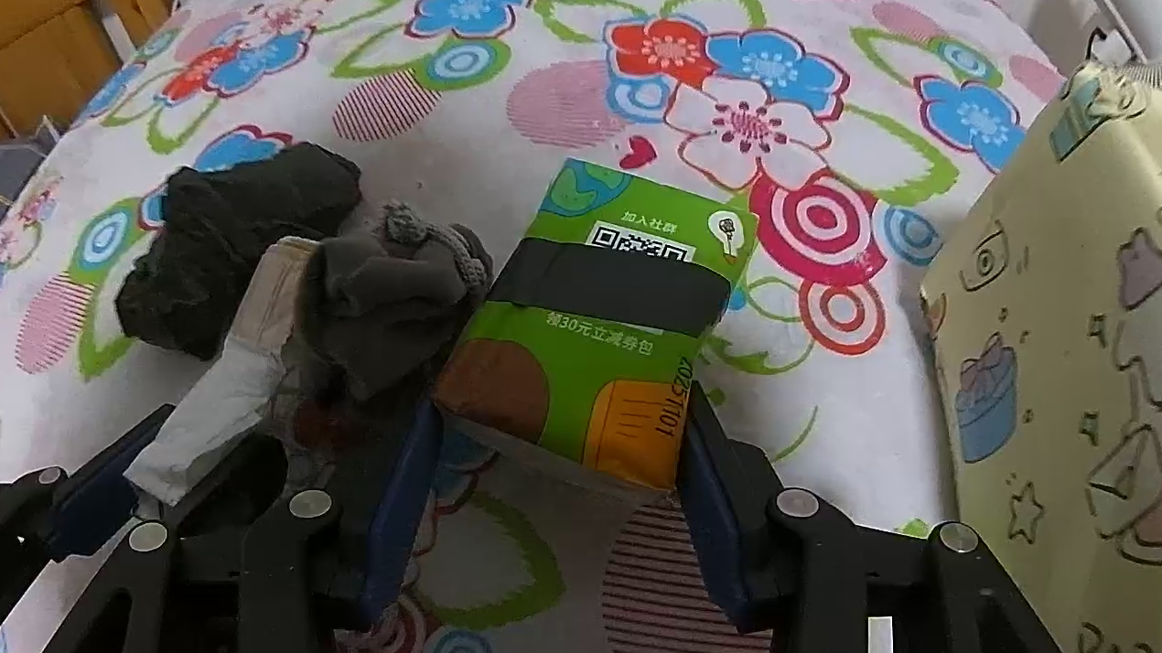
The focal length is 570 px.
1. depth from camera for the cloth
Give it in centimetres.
24.0
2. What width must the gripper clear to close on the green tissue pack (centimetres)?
4.6
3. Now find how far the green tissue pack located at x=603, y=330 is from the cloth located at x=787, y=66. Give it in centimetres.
19.6
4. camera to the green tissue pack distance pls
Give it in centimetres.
10.8
